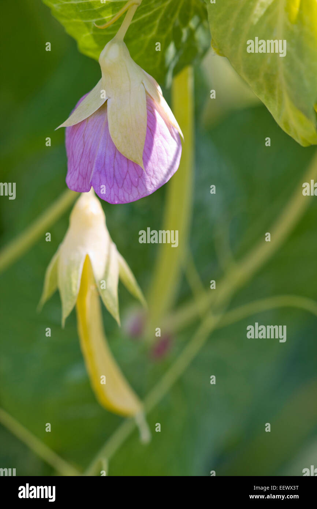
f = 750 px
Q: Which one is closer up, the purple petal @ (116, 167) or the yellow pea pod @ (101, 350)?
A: the purple petal
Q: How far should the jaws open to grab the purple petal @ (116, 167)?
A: 1.6 centimeters
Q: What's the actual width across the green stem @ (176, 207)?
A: 0.5 centimeters
